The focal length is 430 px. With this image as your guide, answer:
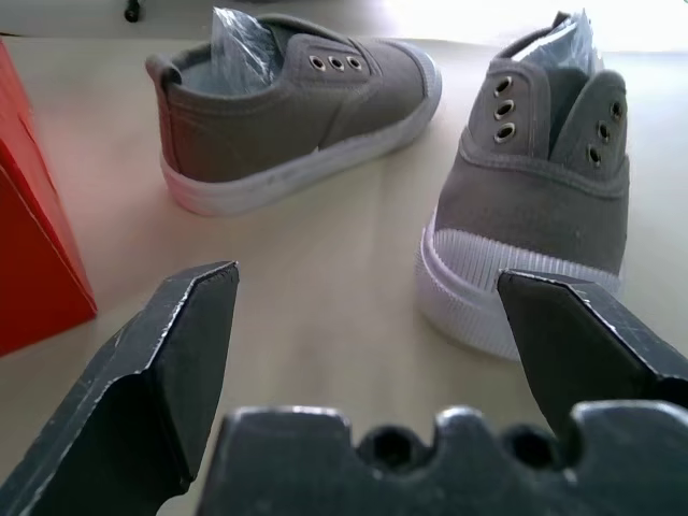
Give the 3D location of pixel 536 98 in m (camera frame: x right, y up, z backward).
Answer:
(0.071, 0.057, -0.150)

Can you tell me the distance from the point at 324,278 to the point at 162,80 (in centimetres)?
10.7

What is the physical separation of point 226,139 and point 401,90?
10.3cm

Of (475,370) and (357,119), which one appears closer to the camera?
(475,370)

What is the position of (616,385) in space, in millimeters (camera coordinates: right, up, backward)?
(43, -20, -65)

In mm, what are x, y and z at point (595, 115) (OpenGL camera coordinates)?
(89, 49, -146)

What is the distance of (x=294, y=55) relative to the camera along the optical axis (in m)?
0.19

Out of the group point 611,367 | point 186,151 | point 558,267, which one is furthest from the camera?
point 186,151

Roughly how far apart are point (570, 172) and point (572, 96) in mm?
28

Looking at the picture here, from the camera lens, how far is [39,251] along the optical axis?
0.14 metres

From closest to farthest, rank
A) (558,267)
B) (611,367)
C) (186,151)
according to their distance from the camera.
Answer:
(611,367) → (558,267) → (186,151)

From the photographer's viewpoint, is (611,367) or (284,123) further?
(284,123)

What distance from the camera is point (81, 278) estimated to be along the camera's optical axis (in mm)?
157

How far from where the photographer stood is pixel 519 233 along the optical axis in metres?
0.15

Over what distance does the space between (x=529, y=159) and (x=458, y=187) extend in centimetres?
2.8

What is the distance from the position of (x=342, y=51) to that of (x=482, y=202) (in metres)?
0.11

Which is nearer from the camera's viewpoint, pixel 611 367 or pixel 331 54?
pixel 611 367

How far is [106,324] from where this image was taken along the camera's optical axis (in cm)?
16.8

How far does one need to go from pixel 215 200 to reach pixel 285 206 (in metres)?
0.04

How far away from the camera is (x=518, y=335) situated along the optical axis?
0.312 feet

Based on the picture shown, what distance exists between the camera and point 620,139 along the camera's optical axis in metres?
0.15

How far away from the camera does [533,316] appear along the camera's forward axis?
88mm

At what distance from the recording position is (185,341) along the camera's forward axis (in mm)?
68
